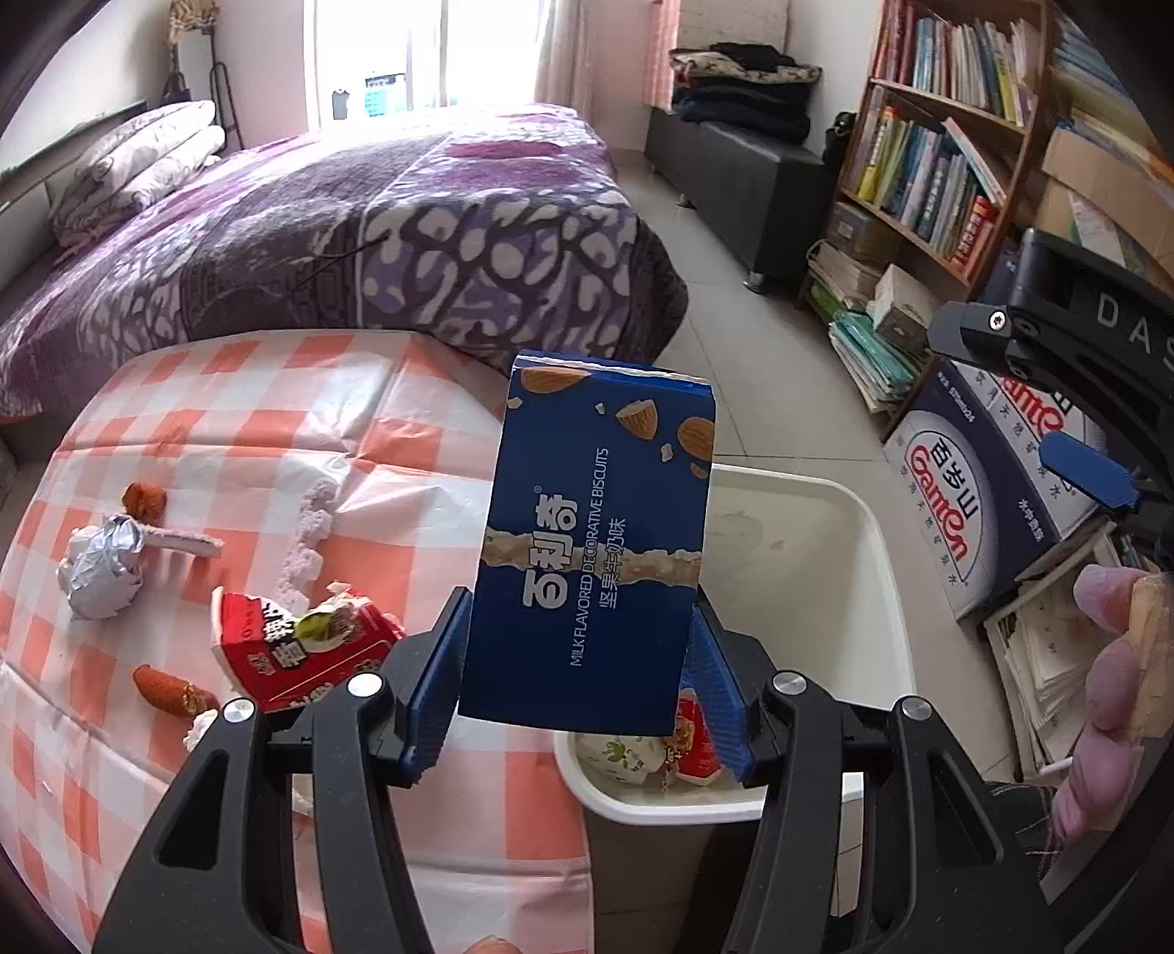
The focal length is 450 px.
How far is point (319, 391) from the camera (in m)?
0.319
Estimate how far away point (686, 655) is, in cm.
10.6
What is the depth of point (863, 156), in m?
0.644
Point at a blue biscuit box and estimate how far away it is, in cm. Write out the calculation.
Pixel: (588, 571)
Endpoints: (485, 531), (700, 561)
Span in pixels = sqrt((700 - 485)^2 + (561 - 531)^2) = 217 px
Real span ≈ 5.2 cm
Distance = focal length * real span / span in pixels = 450 * 5.2 / 217 = 10.8 cm
